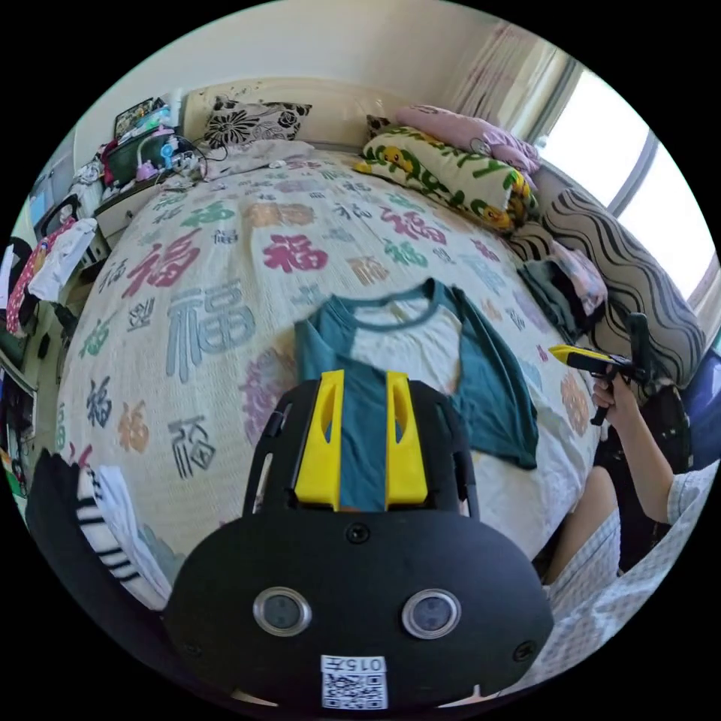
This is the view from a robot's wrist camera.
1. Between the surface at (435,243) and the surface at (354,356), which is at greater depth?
the surface at (435,243)
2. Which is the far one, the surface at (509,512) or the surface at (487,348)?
the surface at (487,348)
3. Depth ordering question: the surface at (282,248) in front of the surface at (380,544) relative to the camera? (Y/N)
N
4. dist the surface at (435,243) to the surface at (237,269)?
approximately 51.6 cm
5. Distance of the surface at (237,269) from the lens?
approximately 32.1 cm
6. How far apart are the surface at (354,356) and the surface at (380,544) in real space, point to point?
approximately 25.9 cm
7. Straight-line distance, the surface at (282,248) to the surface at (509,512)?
approximately 62.3 cm
